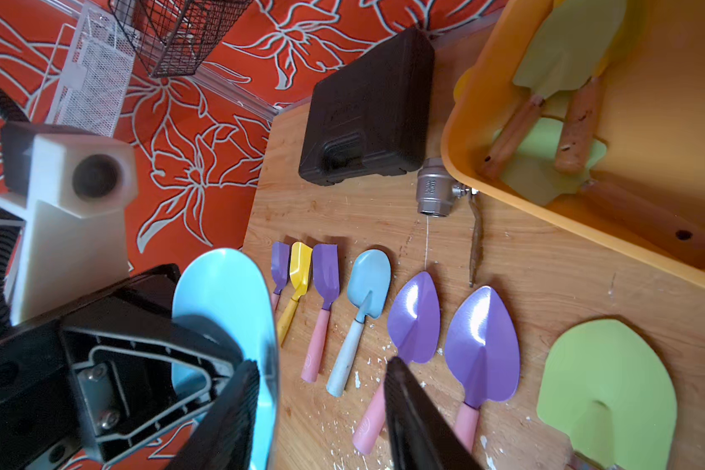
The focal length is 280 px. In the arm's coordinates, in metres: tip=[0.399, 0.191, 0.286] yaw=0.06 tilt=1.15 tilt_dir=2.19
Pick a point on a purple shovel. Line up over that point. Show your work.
Purple shovel: at (483, 360)
Where the gripper would land: (548, 361)
Gap right in the picture ≈ -0.055 m
Gap up in the picture ≈ -0.001 m
Picture right, in the arm's axes = (cos(yaw), sin(yaw)) = (cos(0.06), sin(0.06)) = (0.998, 0.060)
Picture up, in the arm's axes = (-sin(yaw), cos(yaw)) = (-0.060, 0.998)
Move = gap right × picture right + gap up × picture up = -0.055 × (0.998, 0.060) + (-0.001) × (-0.060, 0.998) = (-0.055, -0.004) m
Goal = tip + move = (0.399, 0.191) + (-0.055, -0.004) = (0.344, 0.187) m
Distance to move = √((-0.055)² + (-0.004)²) = 0.055 m
Already lined up (within 0.02 m)? 0.055 ≥ 0.02, so no
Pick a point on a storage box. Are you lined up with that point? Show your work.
Storage box: at (643, 103)
Where the gripper would land: (548, 361)
Gap right in the picture ≈ 0.118 m
Gap up in the picture ≈ 0.190 m
Picture right, in the arm's axes = (cos(yaw), sin(yaw)) = (cos(0.06), sin(0.06)) = (0.998, 0.060)
Picture up, in the arm's axes = (-sin(yaw), cos(yaw)) = (-0.060, 0.998)
Move = gap right × picture right + gap up × picture up = 0.118 × (0.998, 0.060) + 0.190 × (-0.060, 0.998) = (0.106, 0.197) m
Goal = tip + move = (0.399, 0.191) + (0.106, 0.197) = (0.505, 0.388) m
Distance to move = √(0.106² + 0.197²) = 0.224 m
Lined up (within 0.02 m)? 0.224 ≥ 0.02, so no
